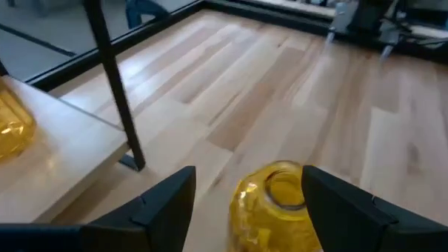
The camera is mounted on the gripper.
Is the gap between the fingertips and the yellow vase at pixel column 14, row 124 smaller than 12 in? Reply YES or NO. YES
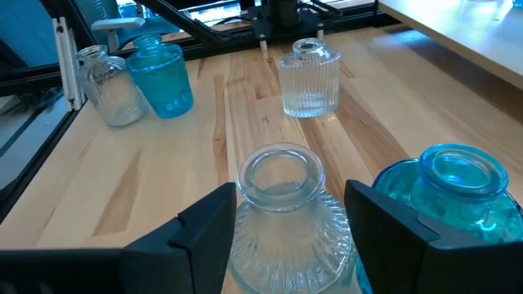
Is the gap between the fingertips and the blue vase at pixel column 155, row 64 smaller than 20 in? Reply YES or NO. YES
